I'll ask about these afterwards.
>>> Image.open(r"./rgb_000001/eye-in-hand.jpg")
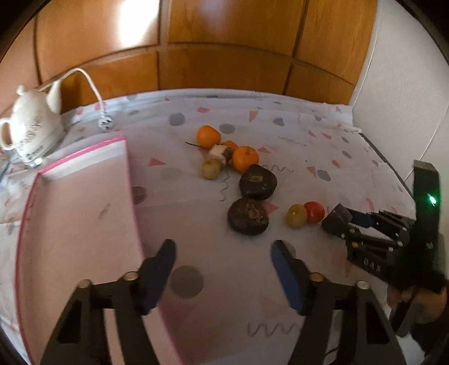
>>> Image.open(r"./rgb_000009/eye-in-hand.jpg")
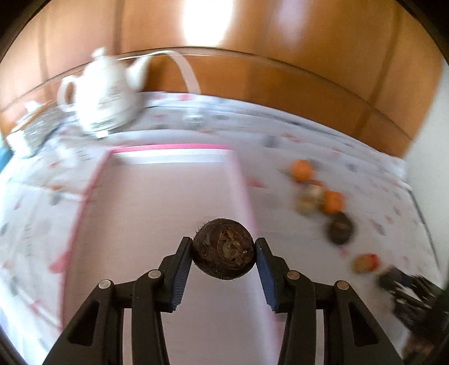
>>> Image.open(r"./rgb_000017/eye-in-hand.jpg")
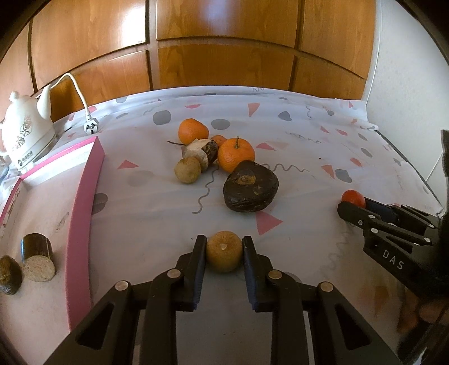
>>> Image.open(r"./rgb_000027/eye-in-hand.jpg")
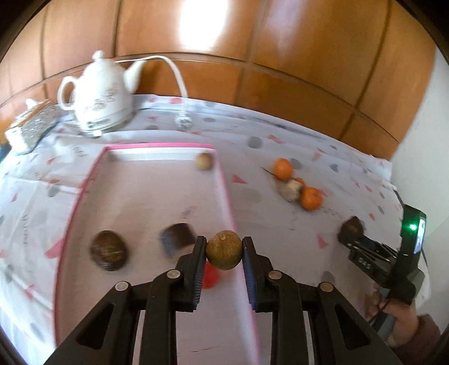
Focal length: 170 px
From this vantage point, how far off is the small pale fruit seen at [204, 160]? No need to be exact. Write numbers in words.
Twenty-five centimetres
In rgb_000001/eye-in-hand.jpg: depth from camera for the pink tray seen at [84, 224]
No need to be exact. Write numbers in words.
Fifteen centimetres
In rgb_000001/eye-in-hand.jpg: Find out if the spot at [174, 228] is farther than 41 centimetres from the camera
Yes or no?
No
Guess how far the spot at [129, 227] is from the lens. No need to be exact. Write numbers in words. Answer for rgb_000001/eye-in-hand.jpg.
Sixteen centimetres
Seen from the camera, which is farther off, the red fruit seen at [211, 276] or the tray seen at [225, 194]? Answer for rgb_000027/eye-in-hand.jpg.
The tray
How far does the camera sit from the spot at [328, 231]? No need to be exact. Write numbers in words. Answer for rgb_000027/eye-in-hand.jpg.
Twenty-four centimetres
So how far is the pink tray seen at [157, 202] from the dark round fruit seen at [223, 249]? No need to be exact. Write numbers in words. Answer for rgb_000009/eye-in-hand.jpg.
Thirteen centimetres
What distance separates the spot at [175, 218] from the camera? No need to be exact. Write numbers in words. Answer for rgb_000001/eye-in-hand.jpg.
Eighteen centimetres
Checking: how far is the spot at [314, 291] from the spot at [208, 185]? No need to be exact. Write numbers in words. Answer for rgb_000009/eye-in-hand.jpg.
Eighteen centimetres
